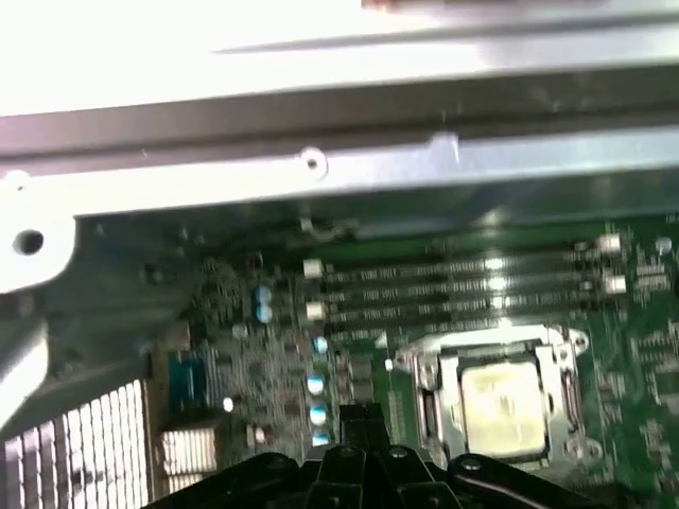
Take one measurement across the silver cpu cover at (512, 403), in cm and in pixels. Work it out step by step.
Physical span ≈ 8.1 cm
Edge pixels: (418, 414), (578, 396)
Span in the image = √((578 - 418)² + (414 - 396)²) = 161 px
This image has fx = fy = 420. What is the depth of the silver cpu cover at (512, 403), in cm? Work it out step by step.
Distance = focal length × physical span / span in the image = 420 × 8.1 / 161 = 21.1 cm
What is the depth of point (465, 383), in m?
0.208
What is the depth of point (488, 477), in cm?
10.1
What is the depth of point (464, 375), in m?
0.209
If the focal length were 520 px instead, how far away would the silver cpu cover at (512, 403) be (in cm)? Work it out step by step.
Distance = focal length × physical span / span in the image = 520 × 8.1 / 161 = 26.2 cm
